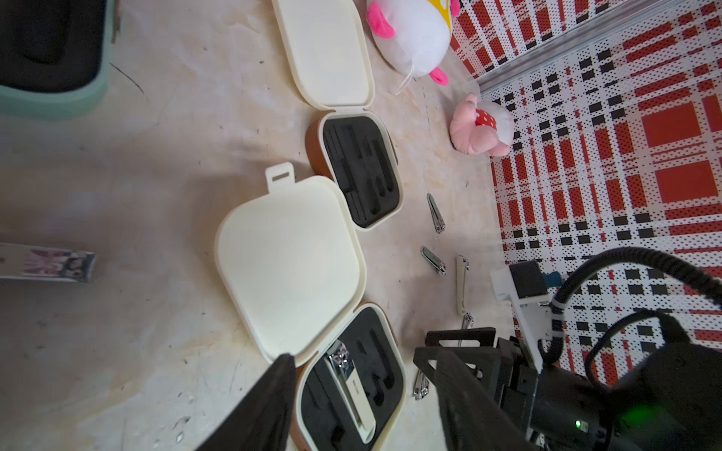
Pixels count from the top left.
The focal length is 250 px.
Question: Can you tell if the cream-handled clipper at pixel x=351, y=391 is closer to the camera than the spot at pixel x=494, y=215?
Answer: Yes.

